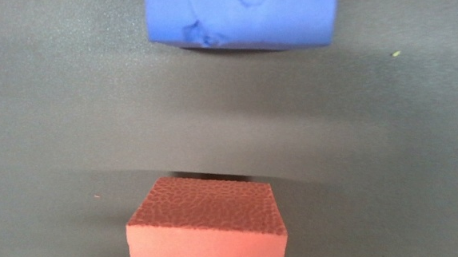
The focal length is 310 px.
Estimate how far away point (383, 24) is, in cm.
15.2
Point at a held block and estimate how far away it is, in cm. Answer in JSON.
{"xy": [205, 248], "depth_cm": 11.8}
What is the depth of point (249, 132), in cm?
17.2
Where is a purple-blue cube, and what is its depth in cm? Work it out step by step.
Pixel: (241, 9)
Edge pixels: (145, 11), (335, 11)
Size in the image = 335 - 145 = 190 px
Actual size: about 6.3 cm
Depth = focal length * actual size / size in the image = 310 * 6.3 / 190 = 10.3 cm
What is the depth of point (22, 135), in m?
0.174
